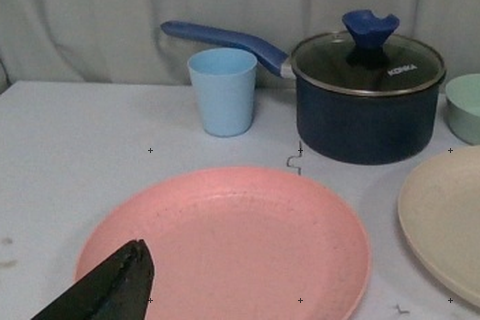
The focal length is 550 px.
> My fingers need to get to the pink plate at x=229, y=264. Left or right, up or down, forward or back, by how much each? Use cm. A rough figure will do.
8 to the left, then 25 down, then 26 forward
